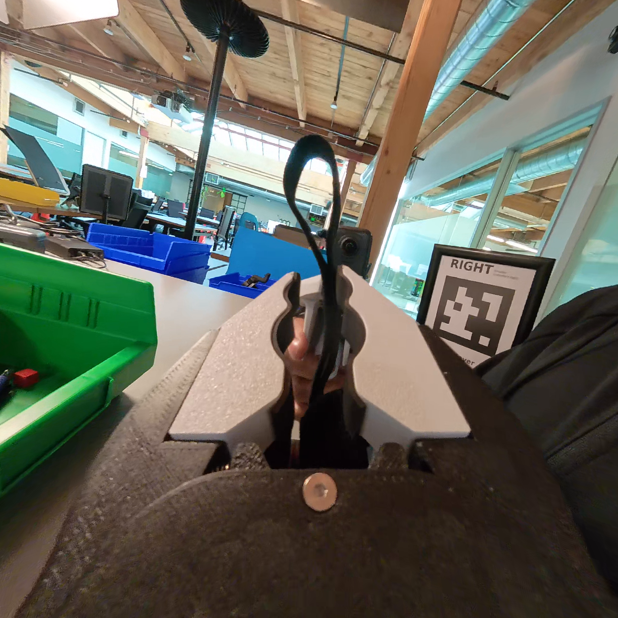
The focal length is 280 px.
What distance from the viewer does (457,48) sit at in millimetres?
2025

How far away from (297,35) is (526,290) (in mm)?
4402

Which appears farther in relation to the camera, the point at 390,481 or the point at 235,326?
the point at 235,326

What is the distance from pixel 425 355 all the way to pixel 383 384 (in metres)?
0.018

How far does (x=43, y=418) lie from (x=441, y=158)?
518.5 cm

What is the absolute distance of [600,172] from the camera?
5.471ft

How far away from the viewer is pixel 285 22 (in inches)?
110.22

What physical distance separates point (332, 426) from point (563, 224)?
244.1 centimetres

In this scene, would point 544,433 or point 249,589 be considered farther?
point 544,433

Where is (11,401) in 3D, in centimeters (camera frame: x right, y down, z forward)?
(-22.1, 6.9, 22.1)

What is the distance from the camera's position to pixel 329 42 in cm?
340.1

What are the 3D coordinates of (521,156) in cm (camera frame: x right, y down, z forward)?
(231.3, -165.5, 291.7)

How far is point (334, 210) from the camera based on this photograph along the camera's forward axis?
0.154 metres

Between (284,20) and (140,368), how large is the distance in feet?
13.639

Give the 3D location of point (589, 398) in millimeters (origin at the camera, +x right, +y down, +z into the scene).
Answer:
(231, 73, 223)

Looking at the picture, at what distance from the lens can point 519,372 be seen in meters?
0.299

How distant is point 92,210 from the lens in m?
1.859

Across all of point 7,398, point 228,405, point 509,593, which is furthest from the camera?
point 7,398

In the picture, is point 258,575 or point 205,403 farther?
point 205,403

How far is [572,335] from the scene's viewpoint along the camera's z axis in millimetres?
284

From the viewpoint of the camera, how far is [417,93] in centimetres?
154.7

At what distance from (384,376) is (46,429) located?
18.7 cm

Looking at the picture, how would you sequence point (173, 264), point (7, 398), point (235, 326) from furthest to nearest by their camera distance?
point (173, 264)
point (7, 398)
point (235, 326)
